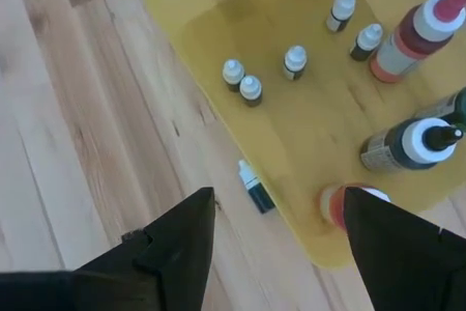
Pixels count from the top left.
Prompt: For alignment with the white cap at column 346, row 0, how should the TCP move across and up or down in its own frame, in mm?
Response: Move the gripper 70 mm right and 68 mm up.

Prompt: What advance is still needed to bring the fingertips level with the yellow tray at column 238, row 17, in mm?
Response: Still 246 mm.

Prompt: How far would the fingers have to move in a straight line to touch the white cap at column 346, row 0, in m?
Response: 0.224 m, roughly.

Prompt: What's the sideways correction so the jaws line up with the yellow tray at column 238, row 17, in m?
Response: Around 0.019 m left.

